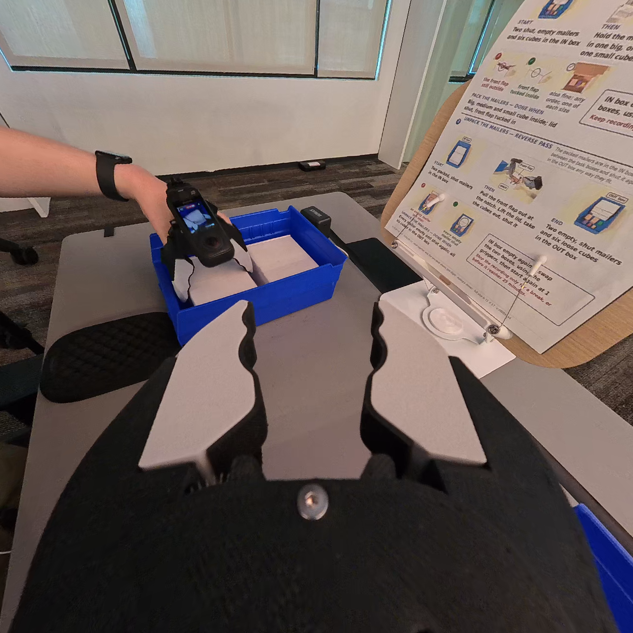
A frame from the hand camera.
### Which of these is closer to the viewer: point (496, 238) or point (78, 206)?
point (496, 238)

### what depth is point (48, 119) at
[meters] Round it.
1.9 m

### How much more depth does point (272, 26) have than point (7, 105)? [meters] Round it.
0.4 m

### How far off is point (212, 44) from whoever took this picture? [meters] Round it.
2.1 m

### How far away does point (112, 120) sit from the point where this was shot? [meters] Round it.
2.1 m

